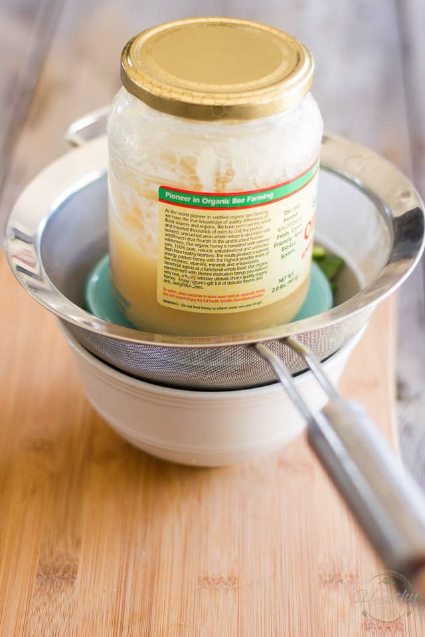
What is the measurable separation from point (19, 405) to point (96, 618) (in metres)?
0.23

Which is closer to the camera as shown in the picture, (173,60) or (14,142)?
(173,60)

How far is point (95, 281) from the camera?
641 millimetres

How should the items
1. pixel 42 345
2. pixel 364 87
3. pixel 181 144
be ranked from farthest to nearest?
pixel 364 87, pixel 42 345, pixel 181 144

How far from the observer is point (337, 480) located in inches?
13.7

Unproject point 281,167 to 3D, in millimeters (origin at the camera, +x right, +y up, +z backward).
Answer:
(45, 100, -471)

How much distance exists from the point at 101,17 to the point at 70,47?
122mm

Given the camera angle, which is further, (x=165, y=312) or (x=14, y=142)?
(x=14, y=142)

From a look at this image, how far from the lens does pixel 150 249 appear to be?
0.50 metres

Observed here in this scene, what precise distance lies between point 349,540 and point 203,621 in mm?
136

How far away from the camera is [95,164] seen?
0.66m

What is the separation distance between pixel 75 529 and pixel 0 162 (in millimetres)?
691

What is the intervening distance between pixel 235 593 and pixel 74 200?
1.17 ft

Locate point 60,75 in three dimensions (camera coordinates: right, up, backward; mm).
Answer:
(-265, 422, -1240)

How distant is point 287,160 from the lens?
472 millimetres

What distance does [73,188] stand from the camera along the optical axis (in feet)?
2.09

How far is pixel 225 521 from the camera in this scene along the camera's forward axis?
1.92 ft

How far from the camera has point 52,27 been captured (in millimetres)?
1366

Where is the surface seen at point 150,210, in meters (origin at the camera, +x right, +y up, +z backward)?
(-0.04, 0.07, -0.49)

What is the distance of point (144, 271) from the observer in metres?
0.52

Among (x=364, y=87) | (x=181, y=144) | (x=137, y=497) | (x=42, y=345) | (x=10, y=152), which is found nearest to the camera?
(x=181, y=144)

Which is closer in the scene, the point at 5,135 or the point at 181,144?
the point at 181,144

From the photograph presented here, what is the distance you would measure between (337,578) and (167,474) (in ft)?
0.54
